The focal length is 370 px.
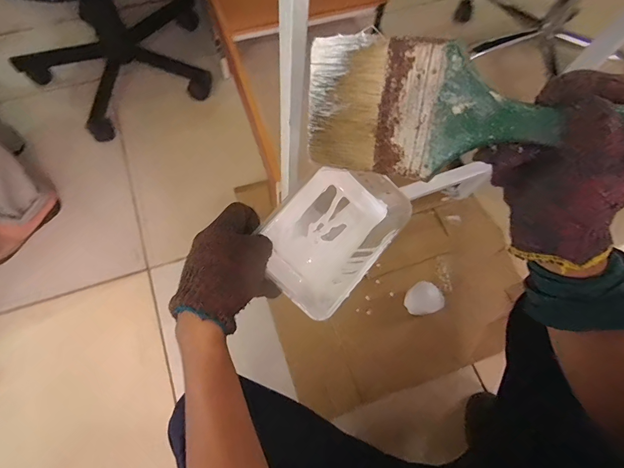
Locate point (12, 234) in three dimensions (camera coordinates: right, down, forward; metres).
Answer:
(-0.690, 0.002, 0.803)

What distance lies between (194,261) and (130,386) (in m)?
0.611

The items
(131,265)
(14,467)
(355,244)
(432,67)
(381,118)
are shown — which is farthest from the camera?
(131,265)

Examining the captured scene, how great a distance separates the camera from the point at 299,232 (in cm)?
43.0

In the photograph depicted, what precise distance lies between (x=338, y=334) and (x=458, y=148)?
596 mm

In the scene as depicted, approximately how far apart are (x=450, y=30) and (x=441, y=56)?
112.0 cm

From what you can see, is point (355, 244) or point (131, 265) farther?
point (131, 265)

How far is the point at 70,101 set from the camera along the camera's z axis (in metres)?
1.025

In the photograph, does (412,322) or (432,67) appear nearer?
(432,67)

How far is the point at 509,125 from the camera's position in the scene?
25.3 cm

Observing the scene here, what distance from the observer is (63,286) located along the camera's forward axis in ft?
3.468

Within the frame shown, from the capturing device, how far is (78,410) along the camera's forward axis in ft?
2.426

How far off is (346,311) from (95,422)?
569 mm

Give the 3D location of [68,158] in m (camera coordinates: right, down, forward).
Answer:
(-0.736, -0.227, 1.066)

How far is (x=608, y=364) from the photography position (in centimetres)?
33.7

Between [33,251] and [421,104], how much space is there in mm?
1148

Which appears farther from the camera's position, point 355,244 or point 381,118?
point 355,244

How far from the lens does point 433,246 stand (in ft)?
2.888

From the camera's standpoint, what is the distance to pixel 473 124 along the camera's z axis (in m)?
0.260

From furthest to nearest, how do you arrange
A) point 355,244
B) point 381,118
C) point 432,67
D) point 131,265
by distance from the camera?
point 131,265
point 355,244
point 381,118
point 432,67

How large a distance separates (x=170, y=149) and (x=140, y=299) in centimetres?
38.1

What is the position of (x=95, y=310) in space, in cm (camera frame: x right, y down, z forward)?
(-49.5, 17.5, 80.9)

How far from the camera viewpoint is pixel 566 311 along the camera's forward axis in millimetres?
314
